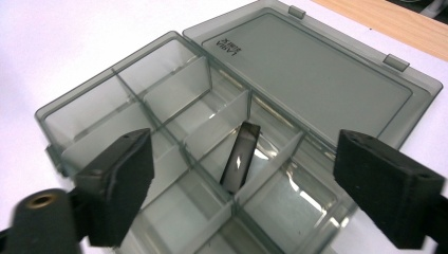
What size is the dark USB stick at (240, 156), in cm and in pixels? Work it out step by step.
Physical size ≈ 5.6 cm
Endpoints: (228, 191), (253, 125)
Size in the image = √((253 - 228)² + (191 - 125)²) = 71 px
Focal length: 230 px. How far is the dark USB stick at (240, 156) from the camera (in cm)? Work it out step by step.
Depth = focal length × physical size / size in the image = 230 × 5.6 / 71 = 18.1 cm
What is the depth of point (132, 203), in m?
0.07
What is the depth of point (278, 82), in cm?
21.5
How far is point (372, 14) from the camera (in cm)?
28.7
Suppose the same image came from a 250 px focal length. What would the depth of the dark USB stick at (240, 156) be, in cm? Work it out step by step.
Depth = focal length × physical size / size in the image = 250 × 5.6 / 71 = 19.7 cm
